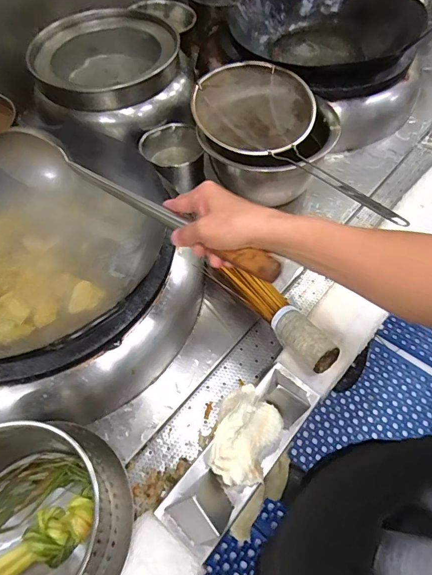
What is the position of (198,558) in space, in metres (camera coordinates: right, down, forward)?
(-0.020, 0.315, 0.464)

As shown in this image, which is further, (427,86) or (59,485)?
(427,86)

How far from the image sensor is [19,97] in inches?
36.47

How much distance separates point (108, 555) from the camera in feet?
1.566

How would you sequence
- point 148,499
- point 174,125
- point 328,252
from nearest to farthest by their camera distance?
point 328,252 → point 148,499 → point 174,125

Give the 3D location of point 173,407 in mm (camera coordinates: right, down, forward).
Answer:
(-65, 185, 610)

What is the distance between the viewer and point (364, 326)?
60.4 centimetres

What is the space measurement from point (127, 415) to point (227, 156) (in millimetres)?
469

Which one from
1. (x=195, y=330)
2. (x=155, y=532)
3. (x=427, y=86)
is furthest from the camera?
(x=427, y=86)

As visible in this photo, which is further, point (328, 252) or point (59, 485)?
point (59, 485)

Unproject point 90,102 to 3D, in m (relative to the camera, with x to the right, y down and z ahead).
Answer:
(-0.262, -0.387, 0.815)

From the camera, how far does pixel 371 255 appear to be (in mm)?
387

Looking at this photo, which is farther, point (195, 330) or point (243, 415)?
point (195, 330)

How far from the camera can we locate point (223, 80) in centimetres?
78.9

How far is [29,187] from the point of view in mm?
662

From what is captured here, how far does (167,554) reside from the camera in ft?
1.534

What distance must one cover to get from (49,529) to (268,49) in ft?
3.464

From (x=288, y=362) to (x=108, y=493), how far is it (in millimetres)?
298

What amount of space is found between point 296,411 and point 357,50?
2.999ft

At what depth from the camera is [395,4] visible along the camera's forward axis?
2.900 ft

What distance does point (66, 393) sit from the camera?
0.557m

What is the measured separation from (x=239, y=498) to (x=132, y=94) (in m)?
0.746

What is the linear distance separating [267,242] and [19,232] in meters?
0.441
